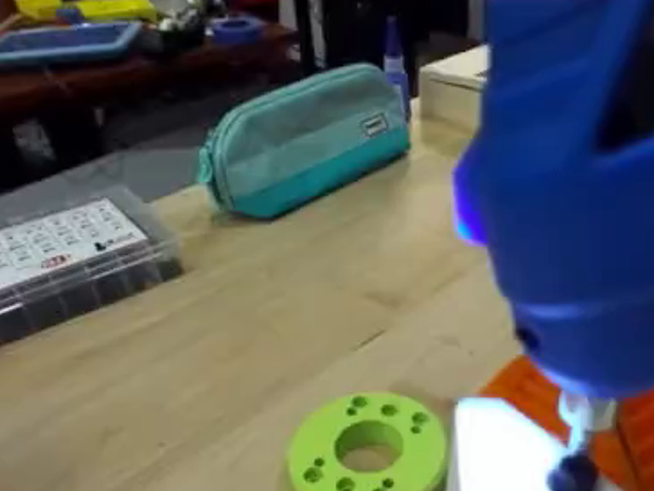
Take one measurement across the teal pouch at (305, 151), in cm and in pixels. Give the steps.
Actual size ≈ 10.2 cm
Opposite edges: (275, 89), (324, 191)
Apparent size = √((324 − 275)² + (191 − 89)²) = 113 px
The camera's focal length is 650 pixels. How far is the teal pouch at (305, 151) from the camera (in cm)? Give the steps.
Depth = focal length × actual size ÷ apparent size = 650 × 10.2 ÷ 113 = 58.7 cm
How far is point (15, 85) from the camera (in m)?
1.253
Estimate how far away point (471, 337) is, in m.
0.467
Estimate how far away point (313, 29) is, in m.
2.779
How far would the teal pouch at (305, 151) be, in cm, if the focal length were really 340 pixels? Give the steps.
Depth = focal length × actual size ÷ apparent size = 340 × 10.2 ÷ 113 = 30.7 cm
